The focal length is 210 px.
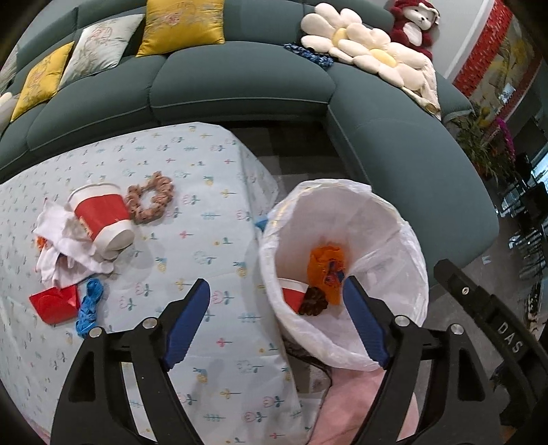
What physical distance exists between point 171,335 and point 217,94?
735mm

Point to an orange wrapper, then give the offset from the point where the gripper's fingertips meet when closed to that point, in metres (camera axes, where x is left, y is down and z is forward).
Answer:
[325, 263], offset (-0.106, 0.051, 0.292)

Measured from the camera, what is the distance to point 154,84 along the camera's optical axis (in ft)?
1.734

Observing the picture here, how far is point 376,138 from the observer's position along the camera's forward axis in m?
0.547

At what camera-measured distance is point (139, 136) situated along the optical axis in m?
0.313

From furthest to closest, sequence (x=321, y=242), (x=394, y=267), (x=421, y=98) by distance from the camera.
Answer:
1. (x=421, y=98)
2. (x=321, y=242)
3. (x=394, y=267)

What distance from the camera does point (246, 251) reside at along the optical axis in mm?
251

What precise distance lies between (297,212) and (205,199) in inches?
5.05

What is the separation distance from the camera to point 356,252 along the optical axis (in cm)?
39.3

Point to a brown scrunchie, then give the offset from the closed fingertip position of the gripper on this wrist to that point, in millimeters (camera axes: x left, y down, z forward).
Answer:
[150, 196], offset (177, -71, 131)

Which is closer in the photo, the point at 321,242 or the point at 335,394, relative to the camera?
the point at 335,394

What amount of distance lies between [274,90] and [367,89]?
0.384 metres

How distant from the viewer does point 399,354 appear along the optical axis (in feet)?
0.185

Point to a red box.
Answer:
(55,304)

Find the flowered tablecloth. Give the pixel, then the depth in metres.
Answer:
(205, 239), 0.249 metres

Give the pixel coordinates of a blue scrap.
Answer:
(89, 304)

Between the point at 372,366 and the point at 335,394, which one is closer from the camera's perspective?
the point at 372,366

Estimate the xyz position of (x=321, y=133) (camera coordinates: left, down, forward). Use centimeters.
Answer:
(-25.8, -49.4, 108.5)

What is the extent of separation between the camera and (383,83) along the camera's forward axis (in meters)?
0.758

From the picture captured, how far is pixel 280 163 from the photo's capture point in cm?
94.2

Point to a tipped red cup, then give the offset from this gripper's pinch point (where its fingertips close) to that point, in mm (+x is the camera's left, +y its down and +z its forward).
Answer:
[102,219], offset (193, -38, 48)

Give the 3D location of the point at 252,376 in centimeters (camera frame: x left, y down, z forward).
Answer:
(2.4, 16.6, 18.3)

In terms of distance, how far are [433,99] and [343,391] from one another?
1283 mm
